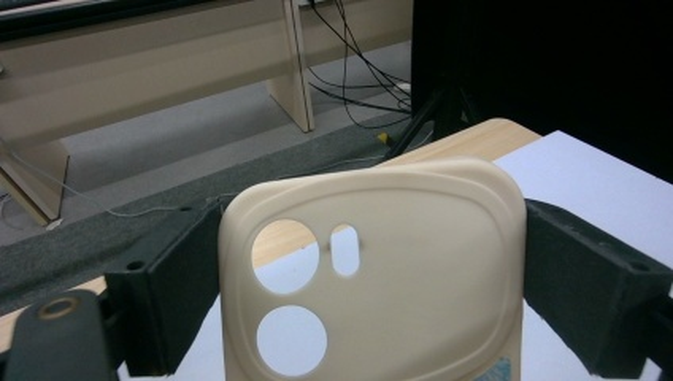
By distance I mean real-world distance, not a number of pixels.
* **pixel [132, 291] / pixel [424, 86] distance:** 142.9 centimeters.
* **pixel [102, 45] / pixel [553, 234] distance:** 149.0 centimeters.
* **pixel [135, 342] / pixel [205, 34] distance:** 146.7 centimeters.
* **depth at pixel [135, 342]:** 6.4 centimeters.
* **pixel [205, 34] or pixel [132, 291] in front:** Pixel [132, 291].
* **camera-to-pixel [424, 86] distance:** 136.6 centimeters.
